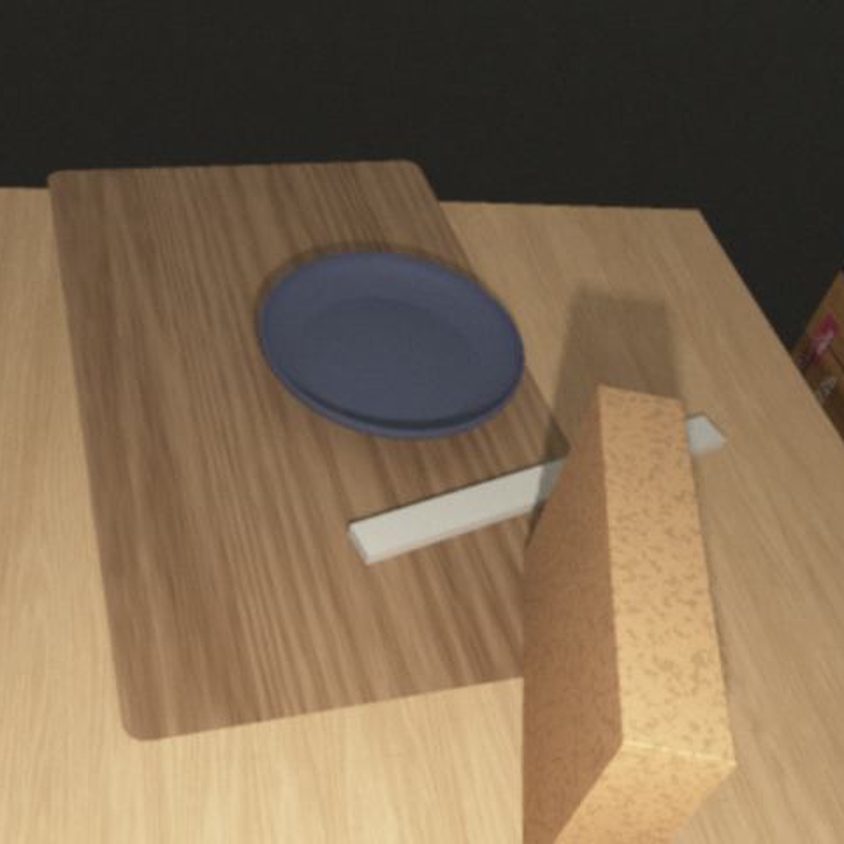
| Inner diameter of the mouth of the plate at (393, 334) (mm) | 183 |
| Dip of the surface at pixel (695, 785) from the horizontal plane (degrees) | 90 |
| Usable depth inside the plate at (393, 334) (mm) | 22 |
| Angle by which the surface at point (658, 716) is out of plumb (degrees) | 90 |
